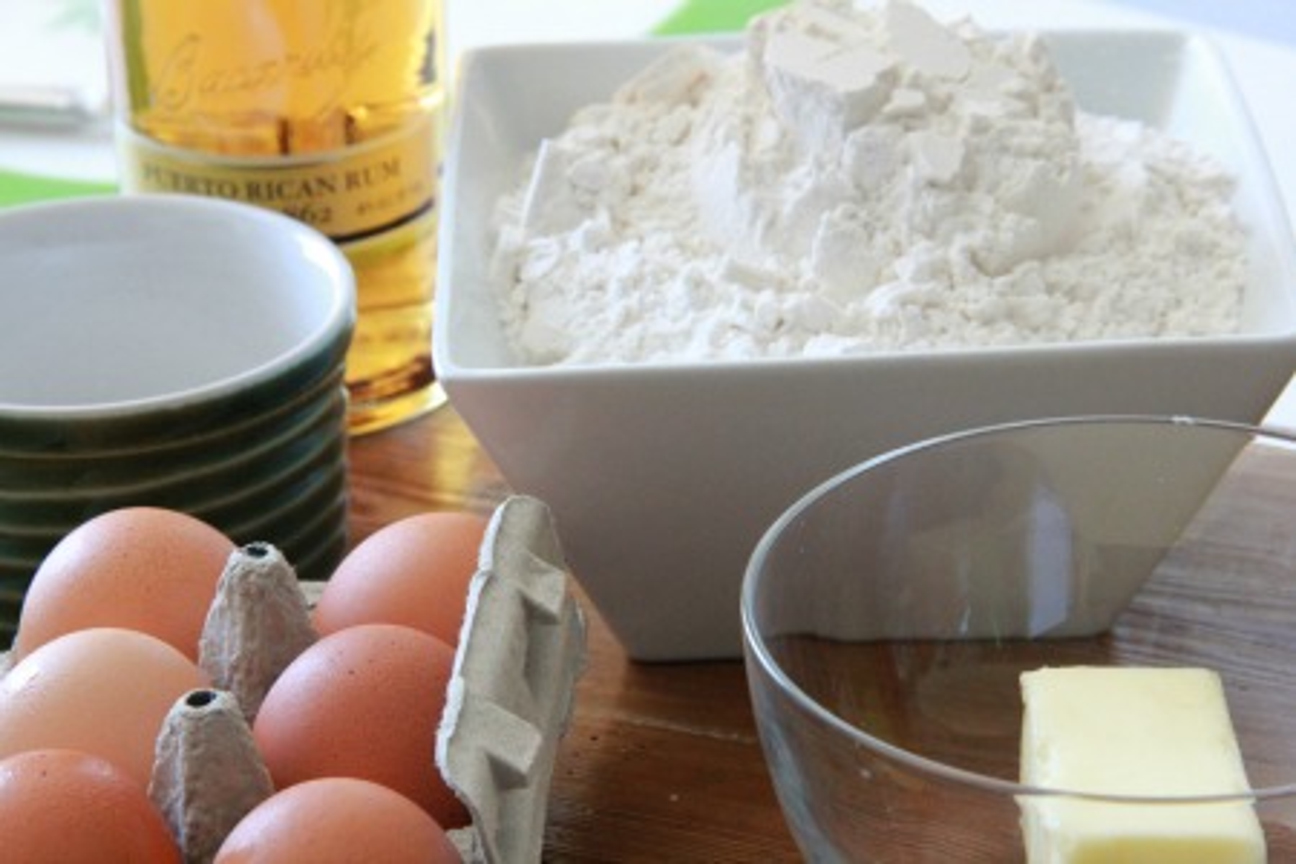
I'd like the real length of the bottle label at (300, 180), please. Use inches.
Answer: 3.0 inches
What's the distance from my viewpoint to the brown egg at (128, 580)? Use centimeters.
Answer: 75.0 centimeters
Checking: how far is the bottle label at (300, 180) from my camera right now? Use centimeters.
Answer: 90.2 centimeters
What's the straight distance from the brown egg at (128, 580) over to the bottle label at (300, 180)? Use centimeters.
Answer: 17.9 centimeters
